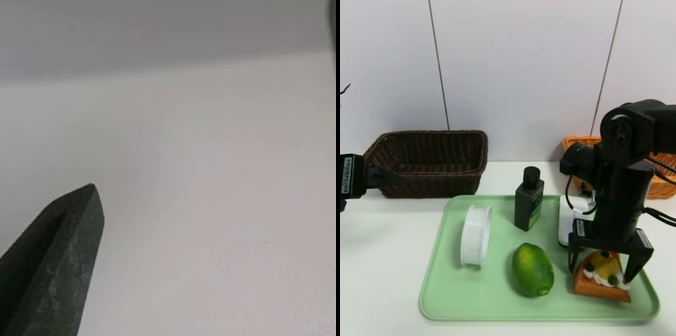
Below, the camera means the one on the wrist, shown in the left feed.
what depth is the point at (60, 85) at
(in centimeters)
The depth is 31.0 cm.
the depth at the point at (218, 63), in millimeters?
Close to 312 mm.
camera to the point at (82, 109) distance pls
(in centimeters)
Roughly 30.7 cm from the viewpoint.
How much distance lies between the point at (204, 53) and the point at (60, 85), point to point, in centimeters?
approx 6.8 cm
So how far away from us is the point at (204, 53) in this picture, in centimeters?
Roughly 31.3 cm from the viewpoint.
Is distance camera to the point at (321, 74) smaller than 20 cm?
No
